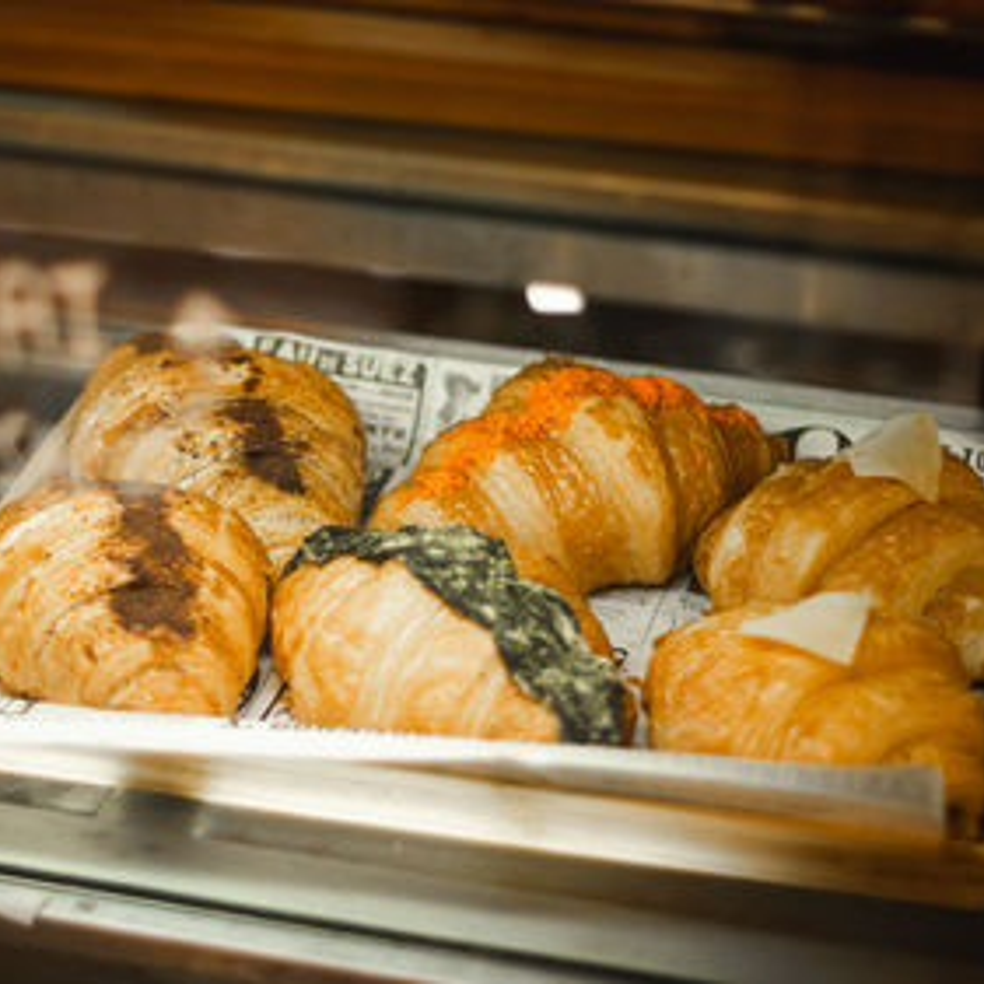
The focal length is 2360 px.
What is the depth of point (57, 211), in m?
0.74
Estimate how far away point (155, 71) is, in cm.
72.2
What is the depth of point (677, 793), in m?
0.80
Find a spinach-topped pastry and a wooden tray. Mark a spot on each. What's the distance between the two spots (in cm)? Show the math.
Spinach-topped pastry: pixel (439, 642), depth ≈ 83.7 cm
Wooden tray: pixel (555, 807), depth ≈ 81.0 cm
Gap across the image ≈ 6.6 cm
Depth gap = 83.7 - 81.0 = 2.7 cm
Distance = √(gap across the image² + depth gap²) = √(6.6² + 2.7²) = 7.1 cm
